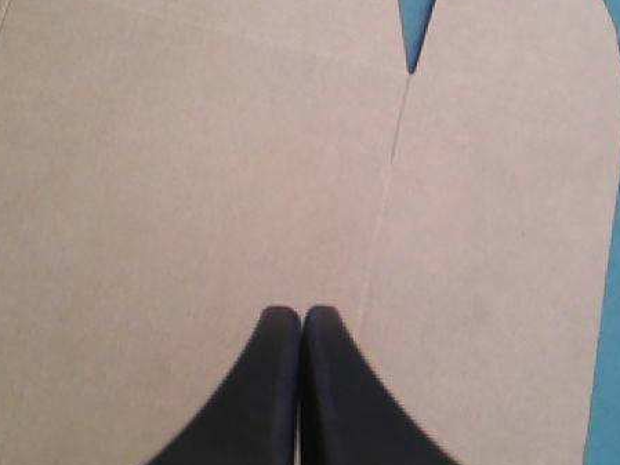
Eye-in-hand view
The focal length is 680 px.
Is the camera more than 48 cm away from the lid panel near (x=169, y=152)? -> No.
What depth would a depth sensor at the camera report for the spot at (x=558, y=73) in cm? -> 31.8 cm.
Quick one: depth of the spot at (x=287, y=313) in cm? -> 11.7 cm.
